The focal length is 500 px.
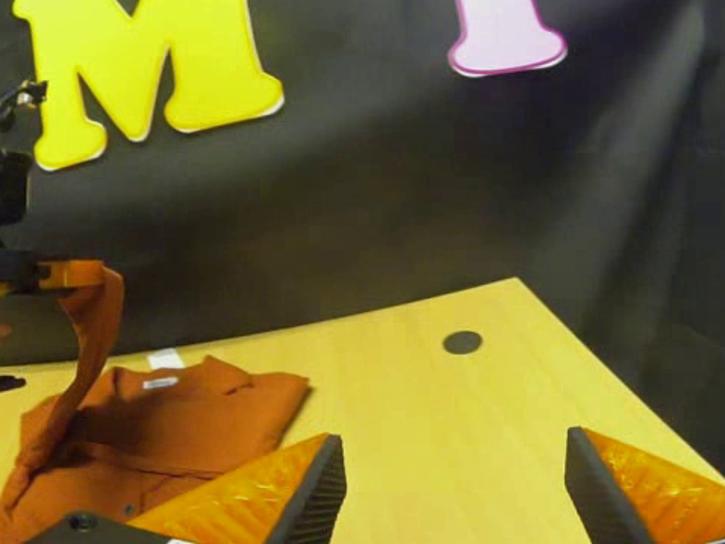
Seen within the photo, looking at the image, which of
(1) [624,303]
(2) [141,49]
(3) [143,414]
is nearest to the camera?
(2) [141,49]

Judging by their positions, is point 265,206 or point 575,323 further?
point 575,323

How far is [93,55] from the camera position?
51.2cm

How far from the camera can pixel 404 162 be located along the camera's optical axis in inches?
25.40

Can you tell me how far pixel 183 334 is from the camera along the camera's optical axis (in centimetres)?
75.9

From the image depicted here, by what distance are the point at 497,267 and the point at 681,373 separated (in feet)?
1.55

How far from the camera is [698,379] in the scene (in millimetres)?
751

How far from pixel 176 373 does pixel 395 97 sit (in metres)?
0.55

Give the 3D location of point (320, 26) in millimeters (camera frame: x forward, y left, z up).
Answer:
(544, 68, 348)

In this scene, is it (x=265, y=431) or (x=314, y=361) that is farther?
(x=314, y=361)

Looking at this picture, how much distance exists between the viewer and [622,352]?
0.88 meters

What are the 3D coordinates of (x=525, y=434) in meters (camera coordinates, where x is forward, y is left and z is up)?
(0.464, -0.163, -0.198)

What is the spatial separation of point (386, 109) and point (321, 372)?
0.41 meters

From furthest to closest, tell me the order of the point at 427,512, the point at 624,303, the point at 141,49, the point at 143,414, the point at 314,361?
the point at 624,303, the point at 314,361, the point at 143,414, the point at 141,49, the point at 427,512

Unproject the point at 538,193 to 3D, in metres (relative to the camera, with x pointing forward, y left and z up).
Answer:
(0.704, -0.270, 0.137)

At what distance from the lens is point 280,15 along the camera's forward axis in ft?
1.74

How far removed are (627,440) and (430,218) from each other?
0.44 meters

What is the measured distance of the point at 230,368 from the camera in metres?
0.66

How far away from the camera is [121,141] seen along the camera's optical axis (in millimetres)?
569

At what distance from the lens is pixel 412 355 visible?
0.65 m

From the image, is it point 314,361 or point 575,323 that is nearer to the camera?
point 314,361

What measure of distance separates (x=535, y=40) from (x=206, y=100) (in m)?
0.46

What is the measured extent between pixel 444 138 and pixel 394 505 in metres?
0.52
